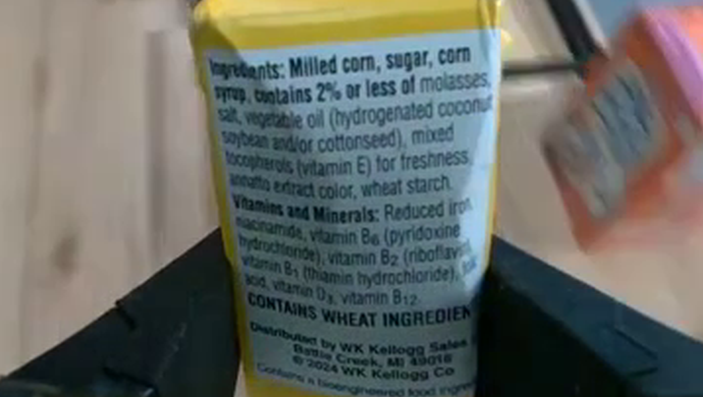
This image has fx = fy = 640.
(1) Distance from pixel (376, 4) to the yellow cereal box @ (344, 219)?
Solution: I get 0.027 metres.
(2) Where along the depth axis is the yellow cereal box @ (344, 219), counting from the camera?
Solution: It's roughly 0.082 metres from the lens.
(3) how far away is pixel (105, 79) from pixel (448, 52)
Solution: roughly 0.545 metres
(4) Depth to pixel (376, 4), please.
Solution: Approximately 0.073 metres.
